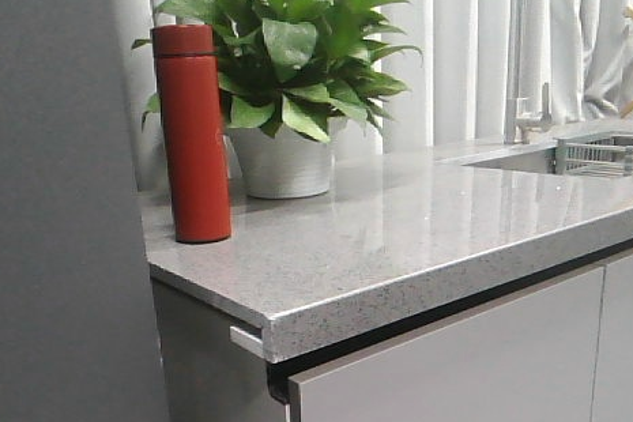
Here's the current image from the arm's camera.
With the gripper opened to 0.04 metres, will the red bottle fit between the fingers? True or false? false
how long is the red bottle
Report lengths in m. A rough figure will do. Digits only. 0.25
Looking at this photo, what's the depth of the red bottle (m)? A rough figure will do. Digits only. 0.77
Please estimate how far the red bottle seen at column 192, row 135 lies from the potted plant seen at column 279, row 74. Report lengths in m. A rough figure will do. Digits only. 0.21
